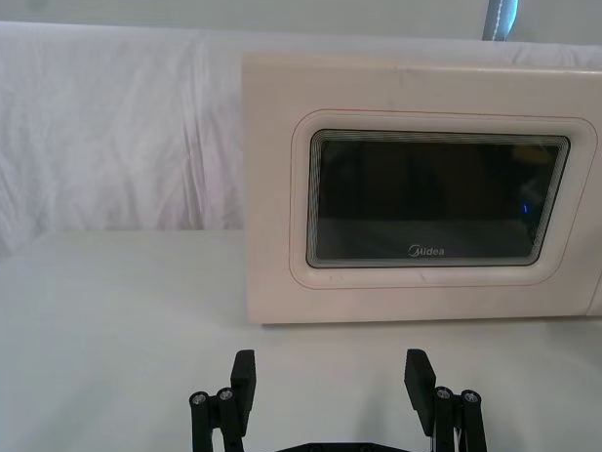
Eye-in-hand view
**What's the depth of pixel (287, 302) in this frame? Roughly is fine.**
36 centimetres

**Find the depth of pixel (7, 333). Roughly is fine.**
37 centimetres

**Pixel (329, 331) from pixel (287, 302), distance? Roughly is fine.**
6 centimetres

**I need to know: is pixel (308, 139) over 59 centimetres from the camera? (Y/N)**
N

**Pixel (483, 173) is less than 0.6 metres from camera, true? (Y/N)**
Y

